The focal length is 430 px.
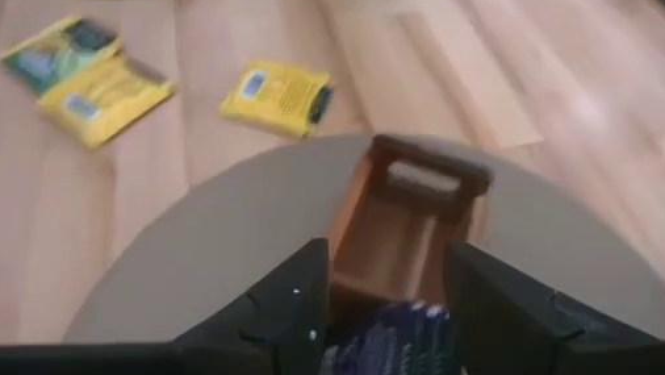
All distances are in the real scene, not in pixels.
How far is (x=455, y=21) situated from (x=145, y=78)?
0.288m

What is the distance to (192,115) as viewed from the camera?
32.4 centimetres

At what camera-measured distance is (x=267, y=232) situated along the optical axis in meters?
0.273

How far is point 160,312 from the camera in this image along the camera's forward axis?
0.242 meters

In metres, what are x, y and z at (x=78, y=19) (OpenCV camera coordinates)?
(-0.217, -0.144, 0.369)

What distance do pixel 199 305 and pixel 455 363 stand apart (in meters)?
0.150

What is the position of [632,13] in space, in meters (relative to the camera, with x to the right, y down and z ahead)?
(0.326, -0.188, 0.443)

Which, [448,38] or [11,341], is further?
[448,38]

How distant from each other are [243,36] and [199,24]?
43 mm

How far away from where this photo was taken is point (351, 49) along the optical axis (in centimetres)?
37.8

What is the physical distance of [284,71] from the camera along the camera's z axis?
34.9 centimetres

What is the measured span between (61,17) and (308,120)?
0.802 feet

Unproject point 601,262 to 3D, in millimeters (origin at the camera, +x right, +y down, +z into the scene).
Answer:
(179, 50, 275)

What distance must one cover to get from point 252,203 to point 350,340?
0.396 feet

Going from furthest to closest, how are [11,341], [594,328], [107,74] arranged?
[107,74]
[11,341]
[594,328]

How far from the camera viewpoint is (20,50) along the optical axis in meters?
0.345

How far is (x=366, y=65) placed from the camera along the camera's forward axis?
36.9 centimetres

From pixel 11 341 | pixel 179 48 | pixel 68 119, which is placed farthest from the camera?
pixel 179 48

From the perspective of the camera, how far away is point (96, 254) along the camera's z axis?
10.23 inches

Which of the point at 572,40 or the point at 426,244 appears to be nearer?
the point at 426,244

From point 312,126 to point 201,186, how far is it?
91 mm

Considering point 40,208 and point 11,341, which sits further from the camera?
point 40,208

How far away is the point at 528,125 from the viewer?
0.341 m
